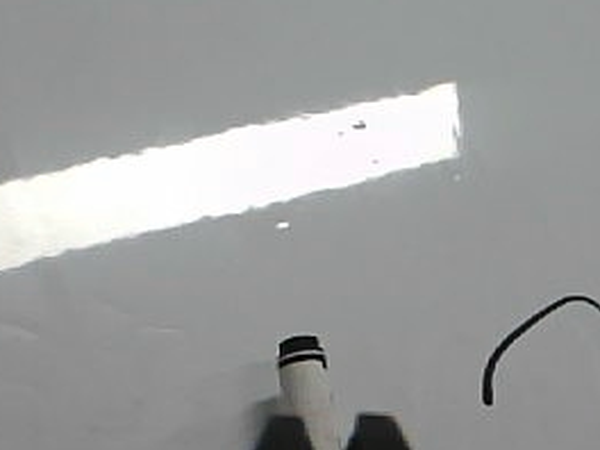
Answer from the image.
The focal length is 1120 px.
[request] Tell me if the surface at (x=471, y=421) is nearer to the camera than 300 mm.
[reply] No
[request] camera to the surface at (x=203, y=164) distance pls
[reply] About 400 mm
[request] please estimate depth for the surface at (x=221, y=135)
[reply] About 406 mm
